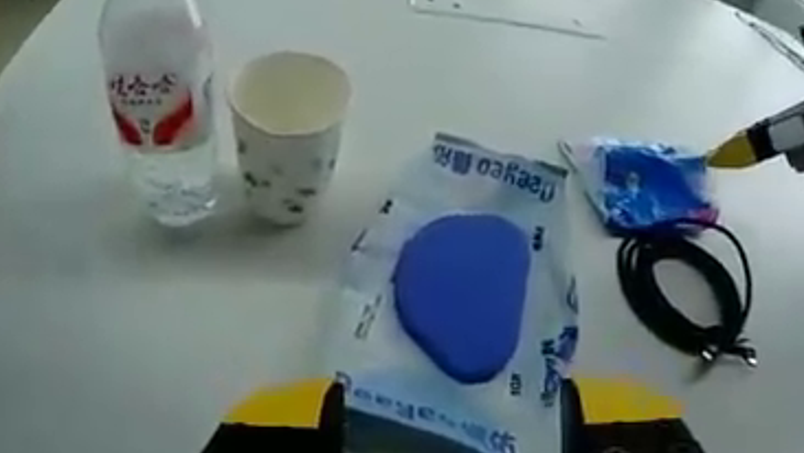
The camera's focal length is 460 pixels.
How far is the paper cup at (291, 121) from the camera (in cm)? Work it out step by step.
Real span ≈ 9.5 cm
Edges: (291, 53), (291, 223)
Span in the image = 223 − 53 = 170 px
Distance from the camera = focal length × real span ÷ span in the image = 460 × 9.5 ÷ 170 = 25.7 cm
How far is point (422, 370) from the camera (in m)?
0.21
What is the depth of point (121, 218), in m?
0.22
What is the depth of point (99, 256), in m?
0.20
